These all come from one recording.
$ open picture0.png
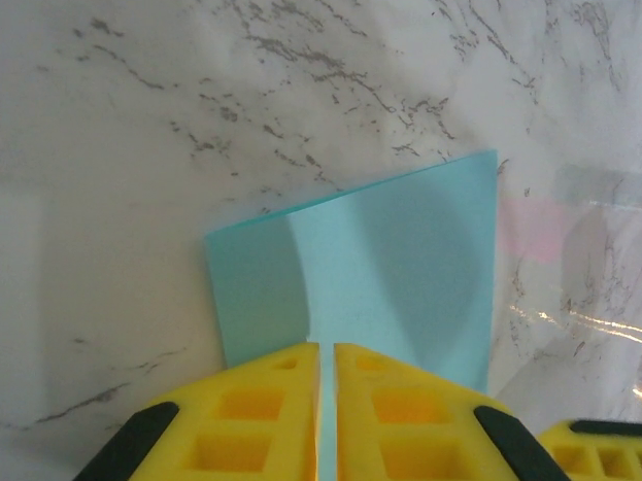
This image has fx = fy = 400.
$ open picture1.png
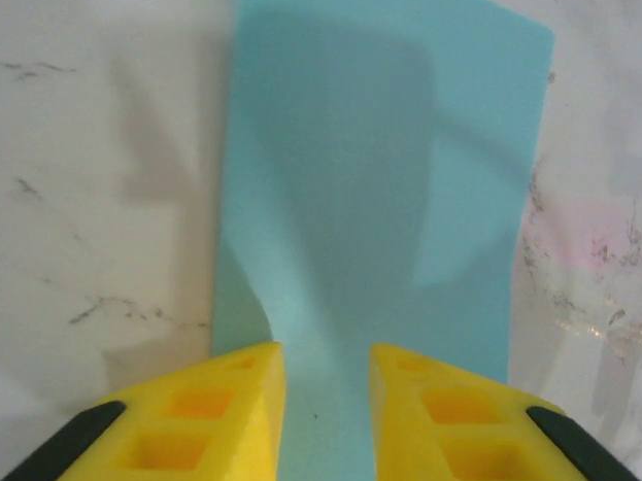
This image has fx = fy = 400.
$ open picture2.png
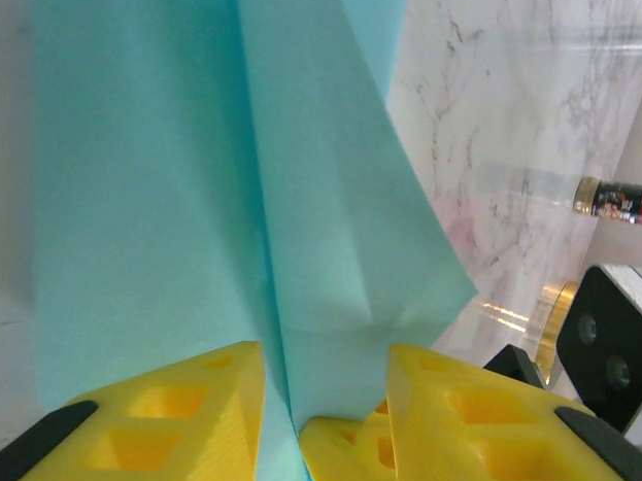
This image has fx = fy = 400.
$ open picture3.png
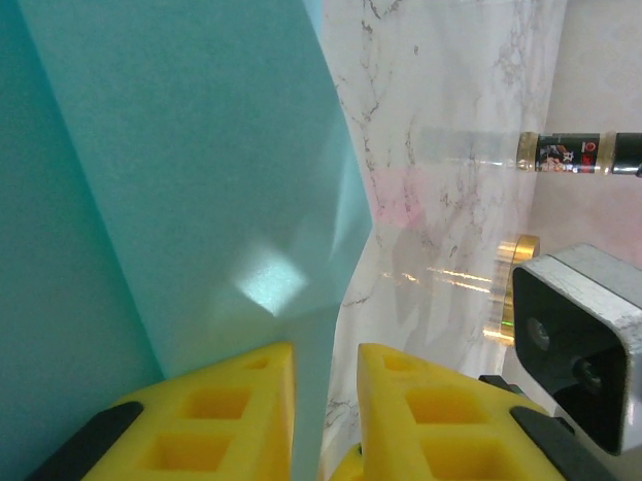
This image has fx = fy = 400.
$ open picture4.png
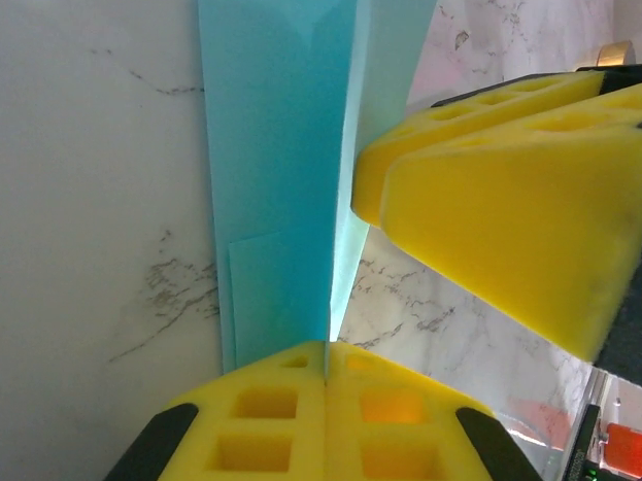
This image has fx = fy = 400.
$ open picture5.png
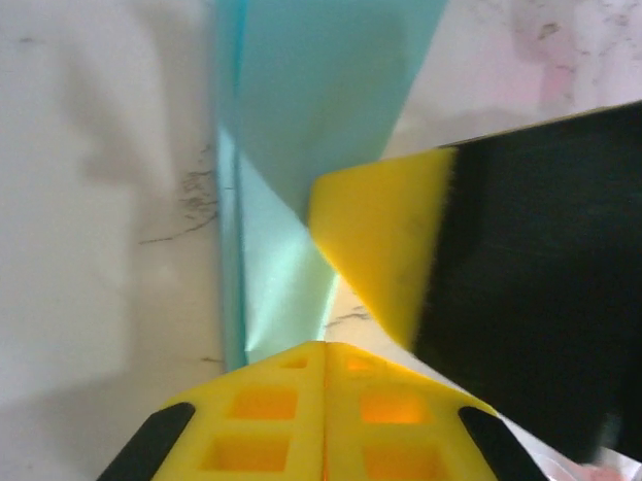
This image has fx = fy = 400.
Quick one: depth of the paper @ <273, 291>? Roughly 94 millimetres
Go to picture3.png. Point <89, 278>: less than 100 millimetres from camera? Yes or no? Yes
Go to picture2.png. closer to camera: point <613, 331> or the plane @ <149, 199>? The plane @ <149, 199>
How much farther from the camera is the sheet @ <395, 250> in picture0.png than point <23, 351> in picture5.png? 37 millimetres
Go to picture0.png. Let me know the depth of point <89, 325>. Roughly 62 millimetres
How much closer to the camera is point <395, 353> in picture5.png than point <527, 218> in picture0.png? 25 millimetres
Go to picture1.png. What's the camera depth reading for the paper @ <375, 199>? Roughly 97 millimetres
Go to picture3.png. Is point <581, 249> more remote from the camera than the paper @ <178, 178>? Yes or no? Yes
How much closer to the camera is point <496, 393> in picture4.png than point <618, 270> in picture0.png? 36 millimetres
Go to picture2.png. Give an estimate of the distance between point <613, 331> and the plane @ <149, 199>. Roughly 137 millimetres
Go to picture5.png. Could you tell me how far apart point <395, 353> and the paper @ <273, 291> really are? Roughly 51 millimetres
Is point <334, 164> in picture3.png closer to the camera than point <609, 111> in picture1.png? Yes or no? Yes
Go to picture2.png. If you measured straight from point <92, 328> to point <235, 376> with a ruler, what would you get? Roughly 32 millimetres
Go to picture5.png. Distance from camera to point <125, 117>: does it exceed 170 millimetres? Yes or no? No
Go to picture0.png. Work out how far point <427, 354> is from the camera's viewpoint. Roughly 123 millimetres
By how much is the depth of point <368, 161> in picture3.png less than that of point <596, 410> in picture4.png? 282 millimetres
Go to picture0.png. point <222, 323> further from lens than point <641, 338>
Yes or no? No
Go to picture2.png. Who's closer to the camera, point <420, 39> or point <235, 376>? Point <235, 376>
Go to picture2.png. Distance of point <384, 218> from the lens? Roughly 94 millimetres
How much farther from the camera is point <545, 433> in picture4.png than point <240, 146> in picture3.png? 208 millimetres
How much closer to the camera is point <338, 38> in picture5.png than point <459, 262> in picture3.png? 163 millimetres
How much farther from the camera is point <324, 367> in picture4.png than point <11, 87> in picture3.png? 28 millimetres
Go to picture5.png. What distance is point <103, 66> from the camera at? Roughly 68 millimetres
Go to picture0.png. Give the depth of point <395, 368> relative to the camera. Roughly 76 millimetres
